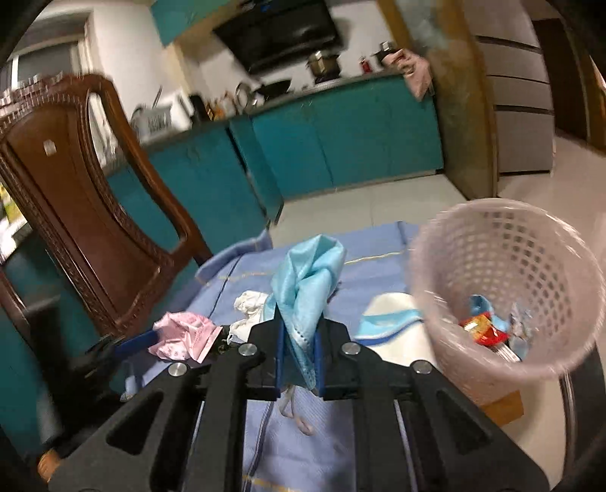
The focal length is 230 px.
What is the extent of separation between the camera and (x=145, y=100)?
1168mm

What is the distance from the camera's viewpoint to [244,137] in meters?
1.36

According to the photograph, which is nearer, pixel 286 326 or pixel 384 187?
pixel 286 326

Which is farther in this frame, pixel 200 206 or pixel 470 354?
pixel 200 206

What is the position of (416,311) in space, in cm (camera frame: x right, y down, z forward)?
(10.6, 6.0, 18.8)

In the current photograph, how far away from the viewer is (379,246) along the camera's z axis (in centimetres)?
35.1

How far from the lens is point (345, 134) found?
144.3 centimetres

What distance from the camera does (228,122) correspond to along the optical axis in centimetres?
121.7

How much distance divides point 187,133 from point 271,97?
929mm

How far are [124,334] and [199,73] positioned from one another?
7.844 feet

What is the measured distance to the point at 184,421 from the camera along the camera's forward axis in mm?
47

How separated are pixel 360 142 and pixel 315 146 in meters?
0.32

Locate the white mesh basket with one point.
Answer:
(504, 287)

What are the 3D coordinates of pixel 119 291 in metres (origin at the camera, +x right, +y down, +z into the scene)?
(-0.289, 0.073, 0.286)

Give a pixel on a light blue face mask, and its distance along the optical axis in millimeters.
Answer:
(309,280), 109 millimeters

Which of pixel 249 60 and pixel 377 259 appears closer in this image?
pixel 377 259

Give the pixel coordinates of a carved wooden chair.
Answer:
(87, 212)

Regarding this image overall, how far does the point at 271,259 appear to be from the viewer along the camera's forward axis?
0.44 metres

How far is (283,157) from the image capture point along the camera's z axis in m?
1.63

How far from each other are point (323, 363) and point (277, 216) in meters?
1.62
